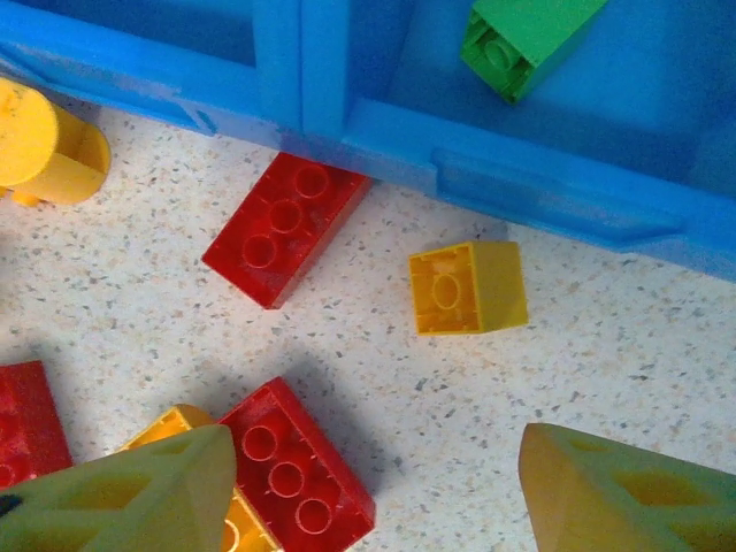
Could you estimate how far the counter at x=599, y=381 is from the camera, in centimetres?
17.7 centimetres

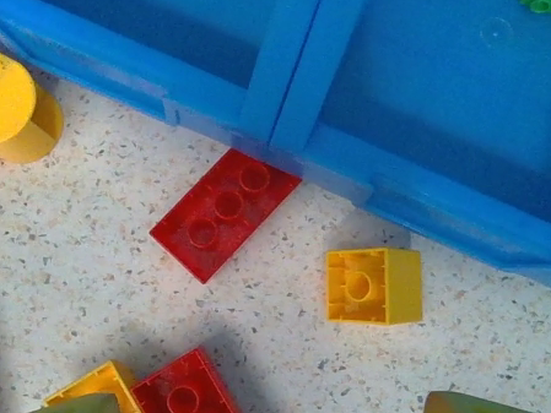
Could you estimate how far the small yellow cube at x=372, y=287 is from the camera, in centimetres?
20.0 centimetres

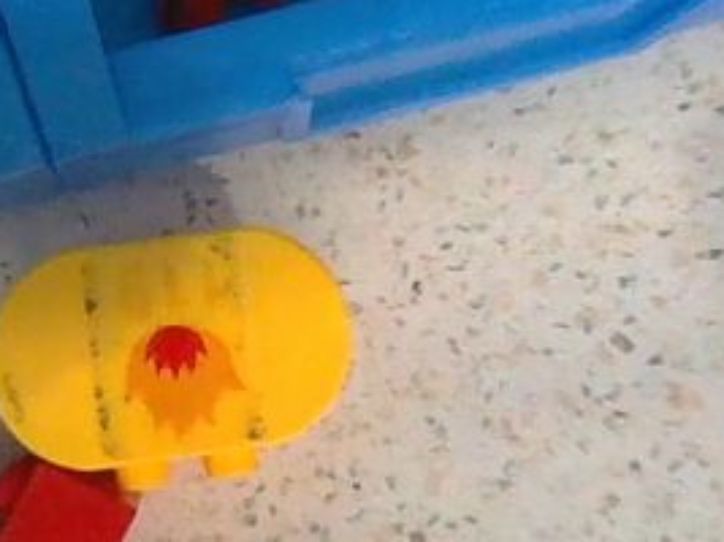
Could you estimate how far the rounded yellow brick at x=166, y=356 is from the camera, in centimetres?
18.0 centimetres

